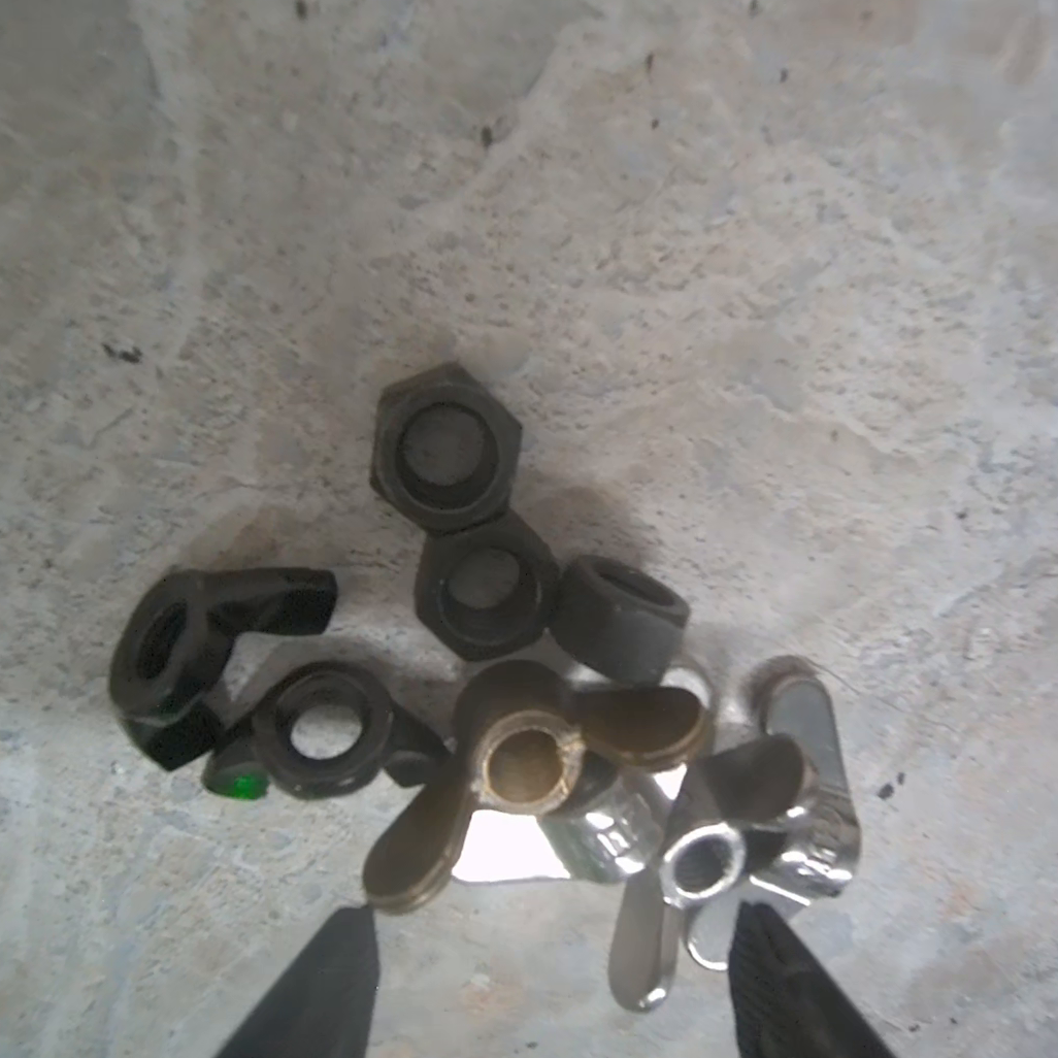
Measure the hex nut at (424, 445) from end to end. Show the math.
Physical size ≈ 2.0 cm
Edges: (374, 442), (517, 453)
Size in the image = √((517 - 374)² + (453 - 442)²) = 143 px
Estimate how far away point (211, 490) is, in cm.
10.5
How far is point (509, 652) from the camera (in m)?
0.121
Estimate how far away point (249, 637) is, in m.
0.113
